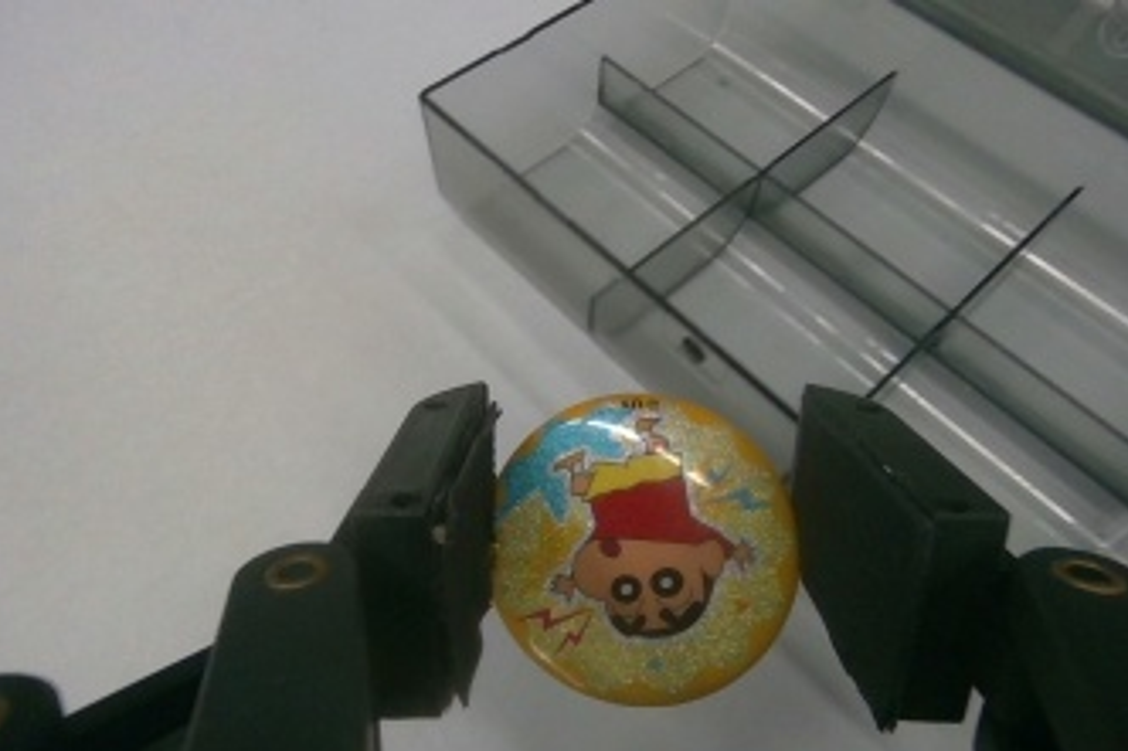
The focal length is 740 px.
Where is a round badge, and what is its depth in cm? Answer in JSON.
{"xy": [643, 575], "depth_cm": 8.4}
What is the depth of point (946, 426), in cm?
18.2
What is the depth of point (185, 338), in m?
0.195
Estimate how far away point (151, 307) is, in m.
0.199
